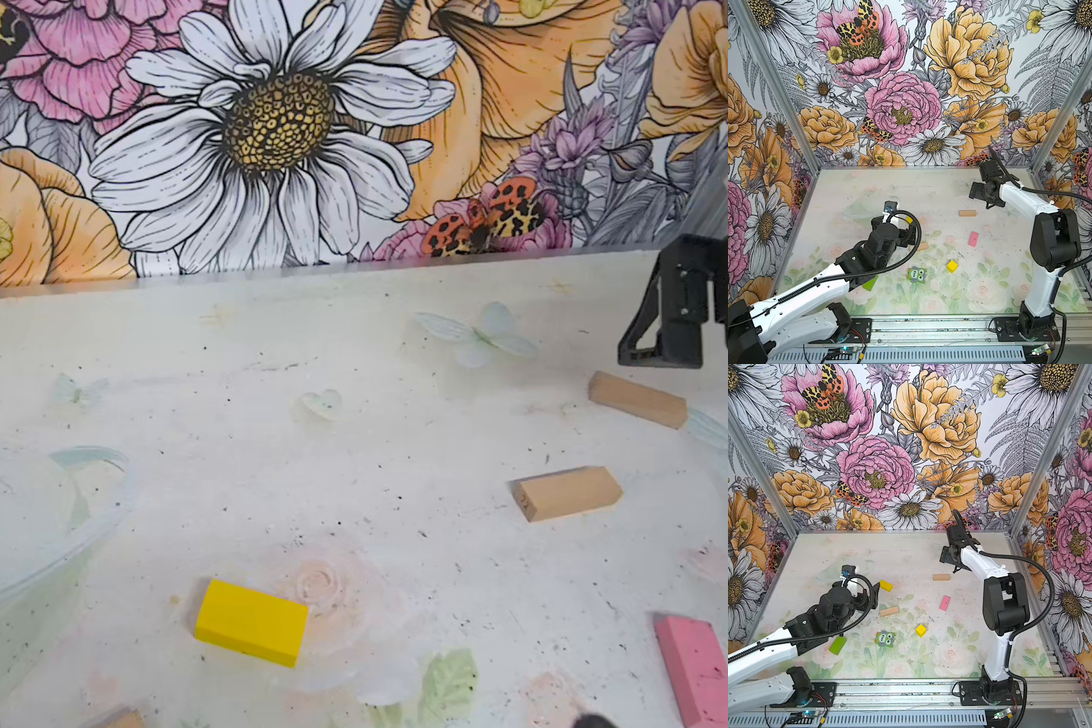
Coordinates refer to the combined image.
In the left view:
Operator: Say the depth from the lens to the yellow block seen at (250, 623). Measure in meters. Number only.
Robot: 0.331
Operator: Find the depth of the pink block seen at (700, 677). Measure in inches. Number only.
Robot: 13.2
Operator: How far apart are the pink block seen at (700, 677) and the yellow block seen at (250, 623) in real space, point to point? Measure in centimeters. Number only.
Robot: 26.5
